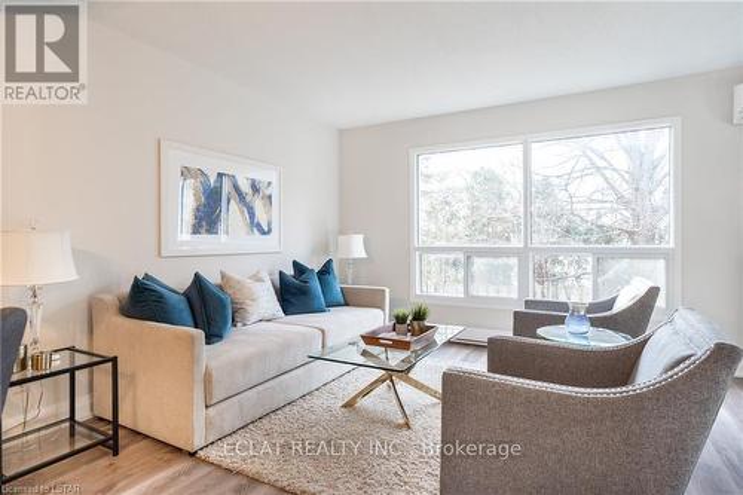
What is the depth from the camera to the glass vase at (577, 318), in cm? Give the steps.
Edges: (577, 301), (577, 335)
True size parallel to the image plane ≈ 18.7 cm
Size in pixels = 335 − 301 = 34 px
Focal length ≈ 400 px
Depth = focal length × true size ÷ size in pixels = 400 × 18.7 ÷ 34 = 220.0 cm
